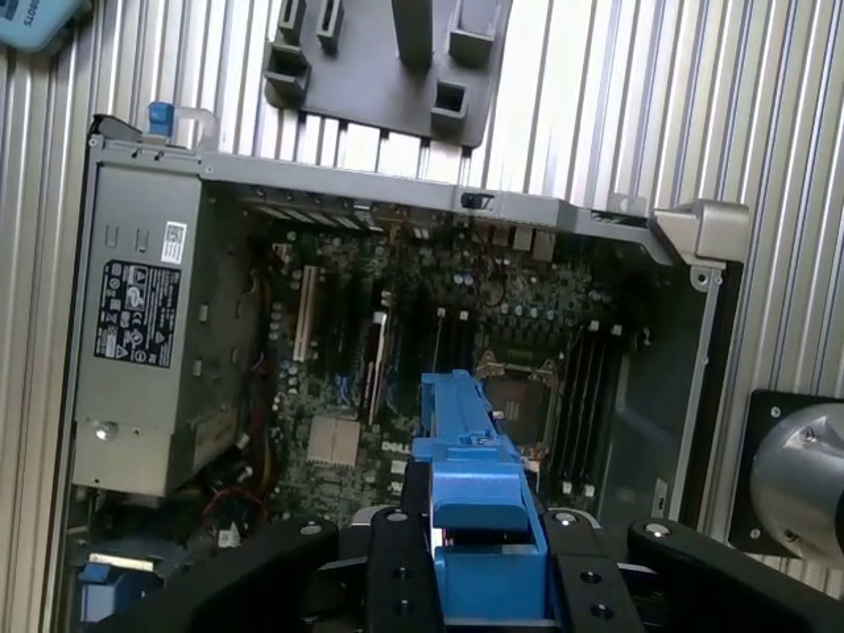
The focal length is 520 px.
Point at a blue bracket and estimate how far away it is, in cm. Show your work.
Position in the image: (479, 484)
Edge pixels: (431, 506), (528, 488)
Span in pixels = √((528 − 431)² + (506 − 488)²) = 99 px
Real span ≈ 2.2 cm
Distance from the camera = focal length × real span ÷ span in pixels = 520 × 2.2 ÷ 99 = 11.6 cm
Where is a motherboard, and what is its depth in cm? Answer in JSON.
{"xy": [529, 309], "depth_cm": 48.3}
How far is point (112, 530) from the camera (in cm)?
37.6
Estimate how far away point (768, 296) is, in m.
0.496
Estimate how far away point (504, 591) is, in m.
0.104
